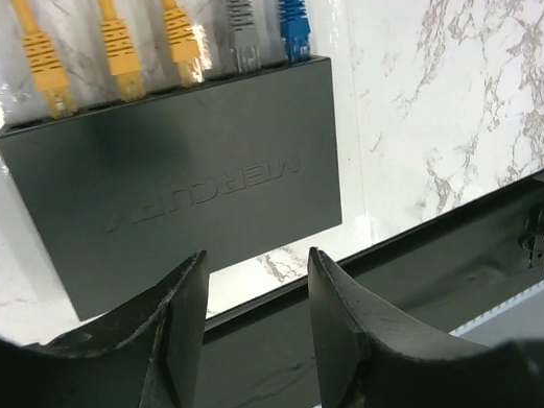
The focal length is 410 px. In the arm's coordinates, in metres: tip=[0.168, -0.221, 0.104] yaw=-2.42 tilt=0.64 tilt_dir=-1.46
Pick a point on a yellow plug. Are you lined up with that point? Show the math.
Yellow plug: pixel (123, 57)
Spot straight below the gripper: (203, 200)
Error right in the image ≈ -0.031 m
Error up in the image ≈ 0.070 m
Image right, in the arm's axes = (cos(yaw), sin(yaw)) = (cos(-2.42), sin(-2.42)) = (-0.751, -0.661)
Image up, in the arm's axes = (-sin(yaw), cos(yaw)) = (0.661, -0.751)
Move = error right * image right + error up * image up = -0.031 * (-0.751, -0.661) + 0.070 * (0.661, -0.751) = (0.070, -0.032) m
New position = tip + move = (0.168, -0.221) + (0.070, -0.032) = (0.238, -0.253) m
Distance to move = sqrt(0.070^2 + (-0.032)^2) = 0.077 m
Lined up (within 0.02 m)? 0.077 >= 0.02, so no
